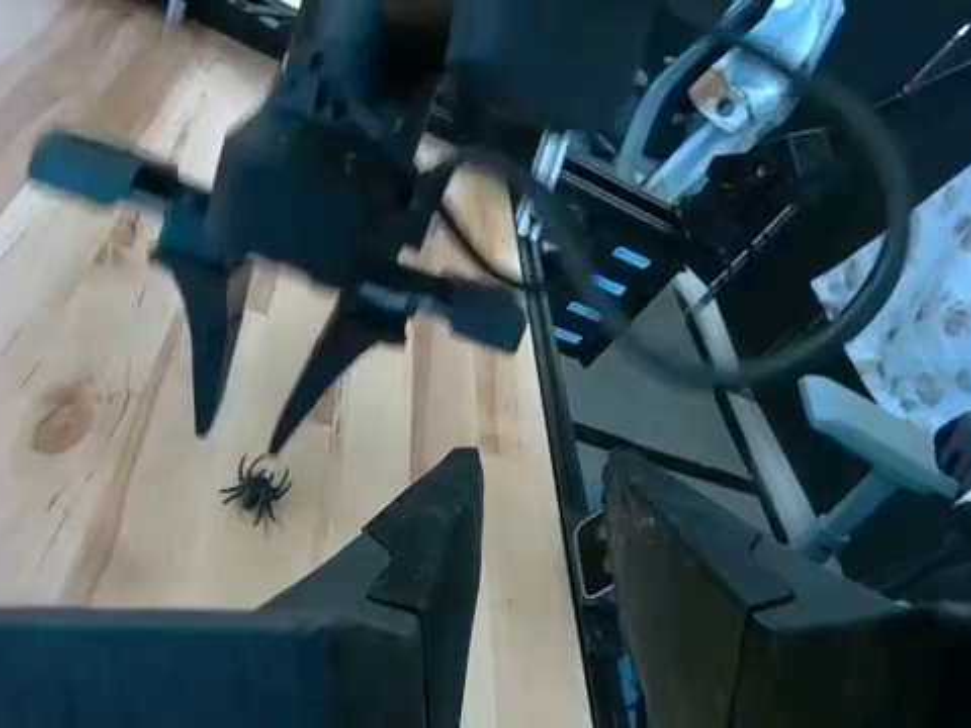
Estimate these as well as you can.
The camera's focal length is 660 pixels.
Project the fingertip-to-black spider vector onto the approach axis: how long is it? Answer: Approximately 160 millimetres
Lateral offset direction of the black spider relative to the TCP: left or right? Answer: Left
